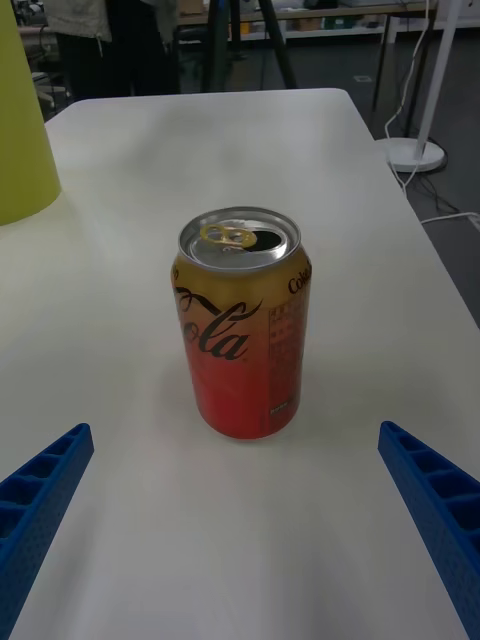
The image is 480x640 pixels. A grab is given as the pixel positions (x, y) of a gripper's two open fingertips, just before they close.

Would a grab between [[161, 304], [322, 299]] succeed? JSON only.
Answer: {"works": true}

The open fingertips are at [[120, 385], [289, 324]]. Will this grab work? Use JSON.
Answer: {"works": false, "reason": "finger_hits_object"}

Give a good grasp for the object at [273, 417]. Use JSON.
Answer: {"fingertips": [[153, 298], [328, 286]]}

